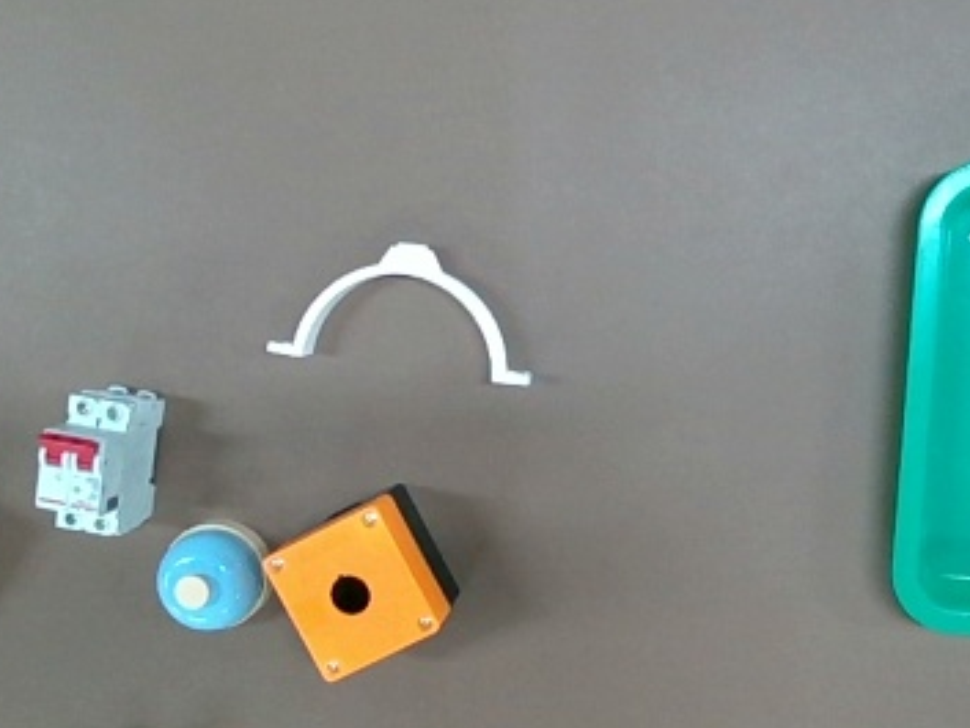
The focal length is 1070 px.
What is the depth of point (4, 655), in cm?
65.7
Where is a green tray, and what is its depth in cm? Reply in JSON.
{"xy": [921, 407], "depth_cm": 58.7}
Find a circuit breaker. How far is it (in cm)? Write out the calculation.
Position in the image: (103, 465)
Edge pixels: (89, 534), (105, 389)
Apparent size = √((105 - 89)² + (534 - 389)²) = 146 px
Actual size ≈ 8.1 cm
Depth = focal length × actual size / apparent size = 1070 × 8.1 / 146 = 59.4 cm
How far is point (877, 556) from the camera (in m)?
0.625
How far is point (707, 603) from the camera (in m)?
0.633
